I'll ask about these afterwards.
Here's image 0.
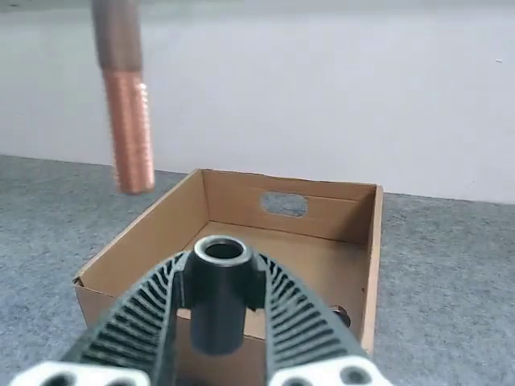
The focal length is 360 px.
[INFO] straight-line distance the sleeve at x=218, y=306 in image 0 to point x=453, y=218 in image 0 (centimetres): 36.2
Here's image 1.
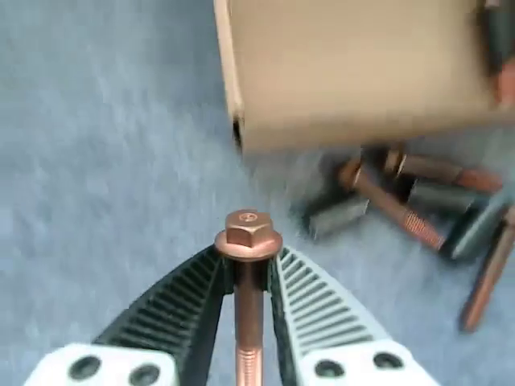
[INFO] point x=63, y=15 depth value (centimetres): 22.3
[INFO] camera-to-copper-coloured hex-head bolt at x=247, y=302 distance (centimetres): 11.3
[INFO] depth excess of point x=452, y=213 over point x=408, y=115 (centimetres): 2.8
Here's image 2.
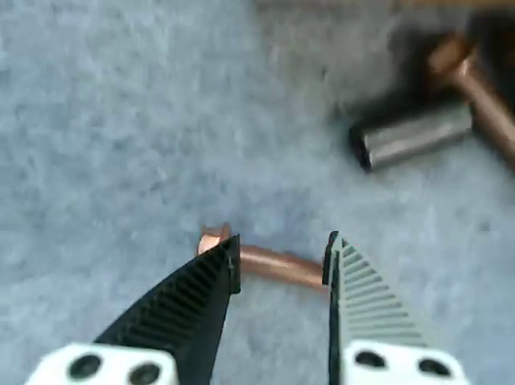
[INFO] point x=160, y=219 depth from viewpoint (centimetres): 13.1
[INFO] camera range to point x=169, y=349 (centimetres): 8.1
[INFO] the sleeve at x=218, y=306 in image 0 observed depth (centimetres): 11.2
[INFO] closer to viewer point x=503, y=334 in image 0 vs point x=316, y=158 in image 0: point x=503, y=334 in image 0
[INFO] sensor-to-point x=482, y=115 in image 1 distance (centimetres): 18.0
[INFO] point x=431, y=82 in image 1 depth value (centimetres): 21.4
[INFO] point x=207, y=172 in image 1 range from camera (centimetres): 21.8
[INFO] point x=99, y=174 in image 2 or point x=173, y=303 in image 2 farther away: point x=99, y=174 in image 2
